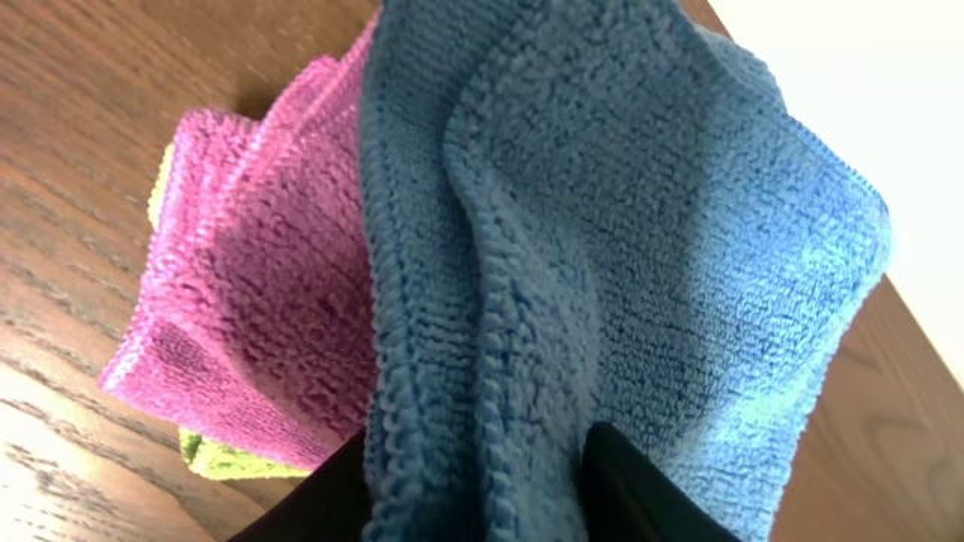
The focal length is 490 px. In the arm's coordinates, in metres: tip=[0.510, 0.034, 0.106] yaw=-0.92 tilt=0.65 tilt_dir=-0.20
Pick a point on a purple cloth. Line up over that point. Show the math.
Purple cloth: pixel (258, 286)
Going straight down, the gripper lands at: (481, 445)
Offset right in the picture ~ -0.036 m
Offset up in the picture ~ 0.030 m
Picture right, in the arm's axes = (cos(yaw), sin(yaw)) = (cos(-0.92), sin(-0.92)) = (0.606, -0.796)
Picture up, in the arm's axes = (-sin(yaw), cos(yaw)) = (0.796, 0.606)
Move = offset right * picture right + offset up * picture up = -0.036 * (0.606, -0.796) + 0.030 * (0.796, 0.606) = (0.002, 0.047) m
New position = tip + move = (0.510, 0.034) + (0.002, 0.047) = (0.512, 0.081) m
Length of the move = sqrt(0.002**2 + 0.047**2) = 0.047 m
Lined up to begin with (within 0.02 m)? 0.047 >= 0.02, so no
